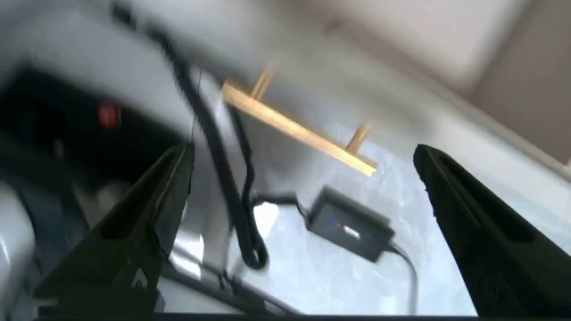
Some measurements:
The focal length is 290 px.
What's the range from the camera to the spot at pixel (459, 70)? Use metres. 0.329
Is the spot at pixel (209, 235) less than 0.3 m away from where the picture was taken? No.
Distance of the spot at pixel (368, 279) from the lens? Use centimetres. 80.7
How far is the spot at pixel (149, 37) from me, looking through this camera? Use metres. 0.414
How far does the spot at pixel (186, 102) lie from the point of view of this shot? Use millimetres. 437
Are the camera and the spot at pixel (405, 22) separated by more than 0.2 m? Yes.
